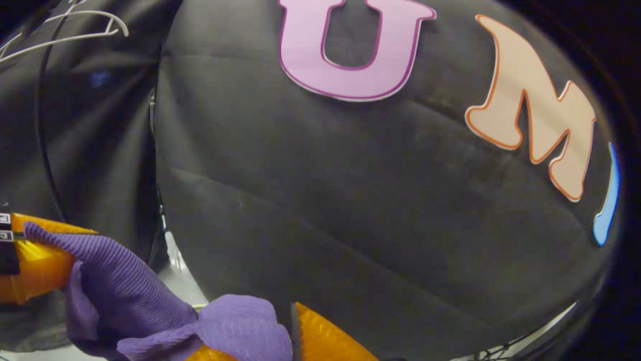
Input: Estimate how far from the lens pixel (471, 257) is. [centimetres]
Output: 36.2cm
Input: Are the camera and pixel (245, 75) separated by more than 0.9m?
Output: no
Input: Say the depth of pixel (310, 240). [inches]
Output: 19.3in
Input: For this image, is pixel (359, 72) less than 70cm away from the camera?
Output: yes
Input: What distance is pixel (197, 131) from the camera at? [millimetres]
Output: 527mm
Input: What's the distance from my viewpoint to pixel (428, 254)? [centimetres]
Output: 39.8cm
